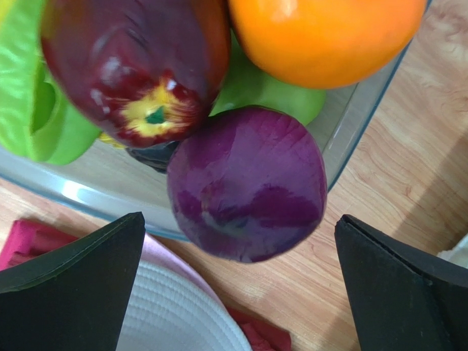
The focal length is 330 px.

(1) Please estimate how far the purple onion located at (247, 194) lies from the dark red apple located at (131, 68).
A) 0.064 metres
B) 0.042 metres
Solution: A
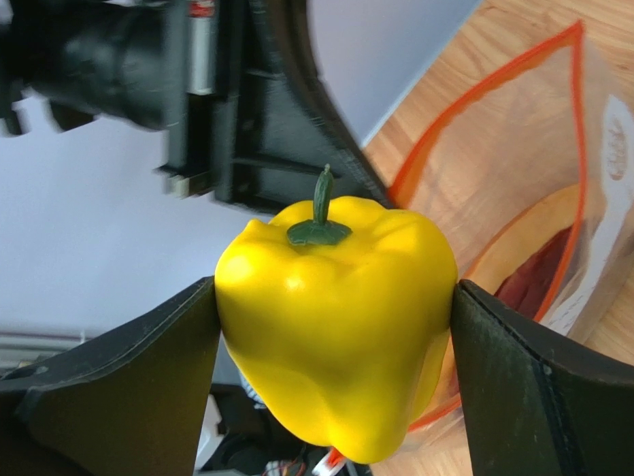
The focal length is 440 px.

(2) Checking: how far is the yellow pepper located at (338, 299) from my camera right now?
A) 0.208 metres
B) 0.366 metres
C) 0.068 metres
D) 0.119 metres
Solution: D
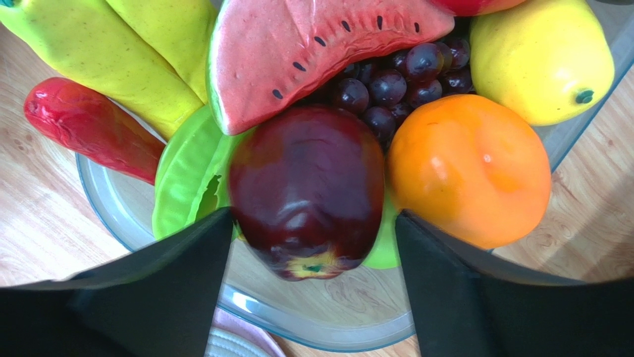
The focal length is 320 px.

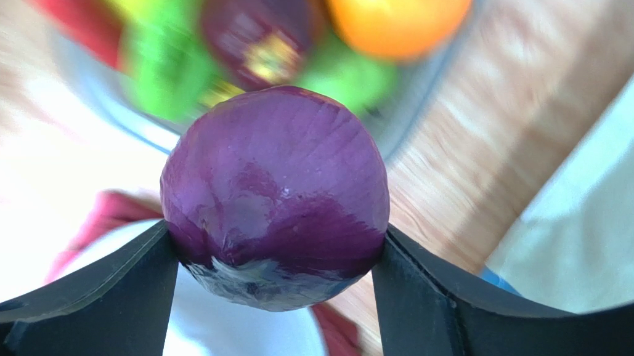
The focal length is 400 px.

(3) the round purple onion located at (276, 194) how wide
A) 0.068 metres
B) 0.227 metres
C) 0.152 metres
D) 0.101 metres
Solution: A
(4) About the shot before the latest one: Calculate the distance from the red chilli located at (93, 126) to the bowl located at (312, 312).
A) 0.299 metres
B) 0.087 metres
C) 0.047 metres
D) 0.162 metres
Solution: D
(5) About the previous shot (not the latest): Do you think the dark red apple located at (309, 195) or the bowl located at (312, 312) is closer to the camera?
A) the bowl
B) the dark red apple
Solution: B
